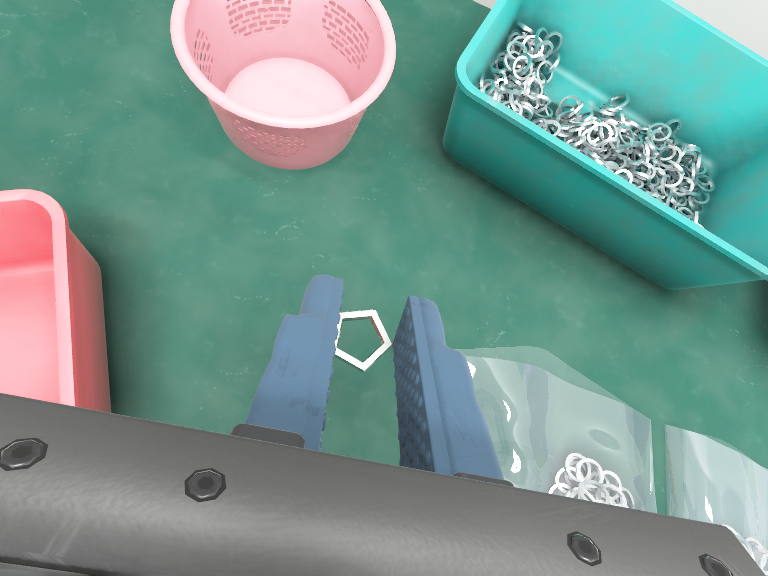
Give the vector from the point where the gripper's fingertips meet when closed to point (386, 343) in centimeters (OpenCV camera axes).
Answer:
(0.6, 1.1, 0.1)

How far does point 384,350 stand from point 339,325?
0.017 metres

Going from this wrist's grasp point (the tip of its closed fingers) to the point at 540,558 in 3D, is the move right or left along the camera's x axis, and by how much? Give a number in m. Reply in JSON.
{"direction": "right", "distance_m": 0.025}

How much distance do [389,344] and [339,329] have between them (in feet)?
0.058

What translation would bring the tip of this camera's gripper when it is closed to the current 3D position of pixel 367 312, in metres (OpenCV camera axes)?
(-0.001, 0.000, 0.004)

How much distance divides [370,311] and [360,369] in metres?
0.020

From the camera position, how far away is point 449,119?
13.46 inches

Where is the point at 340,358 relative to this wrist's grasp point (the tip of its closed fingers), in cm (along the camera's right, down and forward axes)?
(-0.9, 1.5, -0.3)

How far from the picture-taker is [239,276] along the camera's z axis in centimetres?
31.9

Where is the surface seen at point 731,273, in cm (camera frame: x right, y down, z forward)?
(24.4, -1.0, 31.7)

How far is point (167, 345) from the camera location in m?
0.297

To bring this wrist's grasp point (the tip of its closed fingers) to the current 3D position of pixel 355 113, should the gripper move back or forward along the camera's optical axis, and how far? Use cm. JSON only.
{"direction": "forward", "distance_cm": 12.7}

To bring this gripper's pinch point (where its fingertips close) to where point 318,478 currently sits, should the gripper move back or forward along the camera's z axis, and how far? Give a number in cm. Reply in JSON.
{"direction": "back", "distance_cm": 9.3}

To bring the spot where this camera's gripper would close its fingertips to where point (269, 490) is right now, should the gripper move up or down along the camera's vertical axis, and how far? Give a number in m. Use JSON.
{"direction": "down", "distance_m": 0.017}

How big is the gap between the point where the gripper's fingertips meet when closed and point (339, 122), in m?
0.181

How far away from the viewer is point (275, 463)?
6.0 cm

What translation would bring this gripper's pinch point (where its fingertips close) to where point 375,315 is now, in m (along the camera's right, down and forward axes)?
(0.002, 0.001, 0.004)

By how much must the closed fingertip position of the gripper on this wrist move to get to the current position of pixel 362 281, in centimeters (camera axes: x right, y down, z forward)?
(-1.1, -1.3, 18.3)

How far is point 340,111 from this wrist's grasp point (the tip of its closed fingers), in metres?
0.170

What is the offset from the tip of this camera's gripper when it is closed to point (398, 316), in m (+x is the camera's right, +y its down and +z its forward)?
(0.016, 0.013, 0.181)
